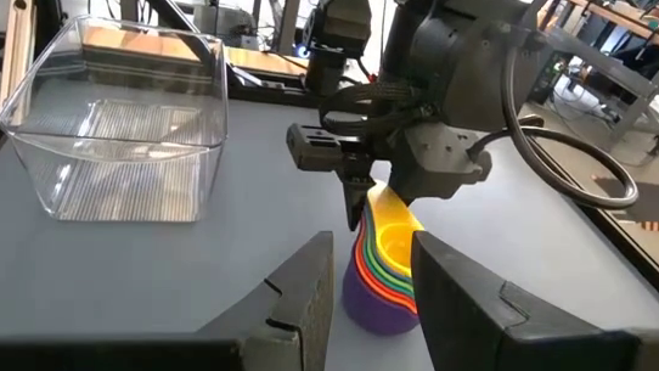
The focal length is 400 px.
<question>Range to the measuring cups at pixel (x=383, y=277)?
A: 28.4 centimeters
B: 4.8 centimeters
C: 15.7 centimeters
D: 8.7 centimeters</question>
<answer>A</answer>
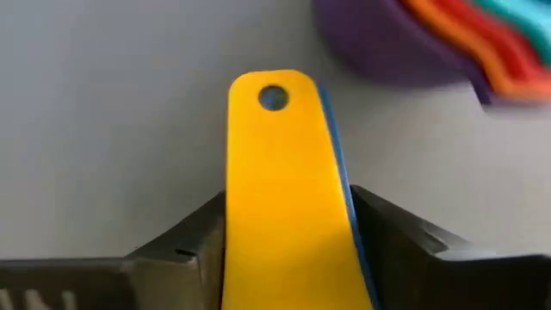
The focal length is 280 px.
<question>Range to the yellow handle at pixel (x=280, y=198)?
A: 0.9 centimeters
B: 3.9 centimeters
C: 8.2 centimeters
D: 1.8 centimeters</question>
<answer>C</answer>
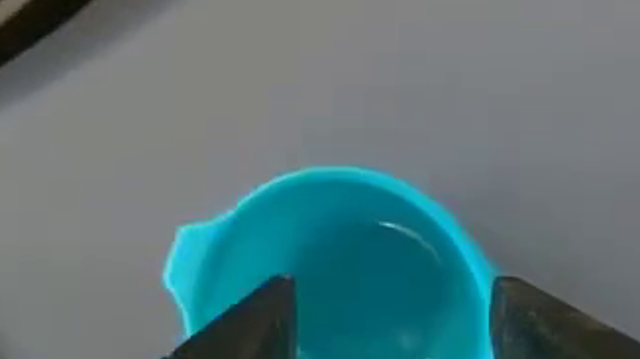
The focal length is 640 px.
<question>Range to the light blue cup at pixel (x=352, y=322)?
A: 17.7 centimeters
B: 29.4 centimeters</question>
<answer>A</answer>
